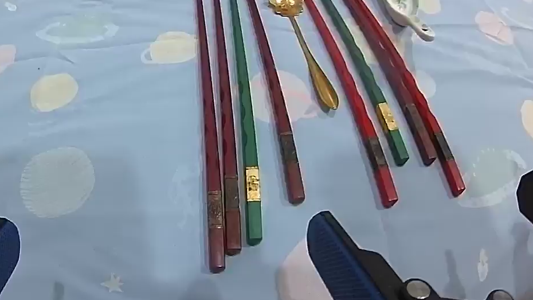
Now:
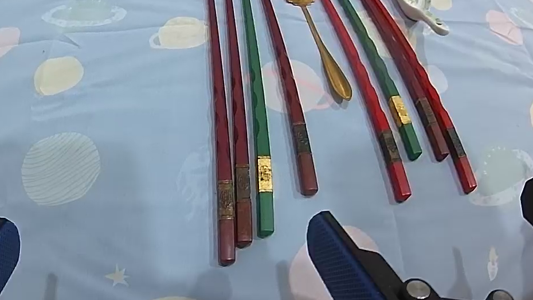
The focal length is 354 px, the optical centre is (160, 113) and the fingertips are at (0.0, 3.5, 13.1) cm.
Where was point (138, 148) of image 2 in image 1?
[132, 160]
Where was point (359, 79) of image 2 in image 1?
[346, 87]
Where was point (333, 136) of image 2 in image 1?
[320, 145]
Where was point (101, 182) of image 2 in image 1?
[96, 194]
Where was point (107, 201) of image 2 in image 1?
[102, 211]
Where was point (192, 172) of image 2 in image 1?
[183, 183]
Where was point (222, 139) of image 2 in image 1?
[211, 150]
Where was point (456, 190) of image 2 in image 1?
[445, 194]
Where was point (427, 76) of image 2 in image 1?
[415, 82]
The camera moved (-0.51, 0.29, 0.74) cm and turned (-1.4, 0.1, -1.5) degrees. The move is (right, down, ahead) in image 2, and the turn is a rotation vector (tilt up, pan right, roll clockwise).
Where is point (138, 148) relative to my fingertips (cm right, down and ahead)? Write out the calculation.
Same point in image 1: (132, 160)
Lens distortion: small
Corrected for the turn = (132, 160) rotated by (1.4, -0.1, 1.5) degrees = (130, 150)
Parallax in x = 130 − 138 = -8 px, too small to triangulate
Estimated depth ≈ 18.8 cm
Right of the camera = (x − centre x) × depth ÷ focal length = (138 − 160) × 18.8 ÷ 354 = -1.2 cm
Down from the camera = (y − centre y) × depth ÷ focal length = (148 − 113) × 18.8 ÷ 354 = 1.9 cm
Offset = (right, down, depth) − fingertips = (-1.2, 1.9, 18.8) − (0.0, 3.5, 13.1) = (-1.2, -1.6, 5.7) cm
If I closed now, would that point be between the fingertips? no
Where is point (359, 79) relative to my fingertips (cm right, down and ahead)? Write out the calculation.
Same point in image 1: (346, 87)
Lens distortion: too large to triangulate
Estimated depth ≈ 18.8 cm
Right of the camera ≈ 12.0 cm
Down from the camera ≈ -2.1 cm
Offset = (right, down, depth) − fingertips = (12.0, -2.1, 18.8) − (0.0, 3.5, 13.1) = (12.0, -5.6, 5.7) cm
If I closed now, would that point be between the fingertips? no
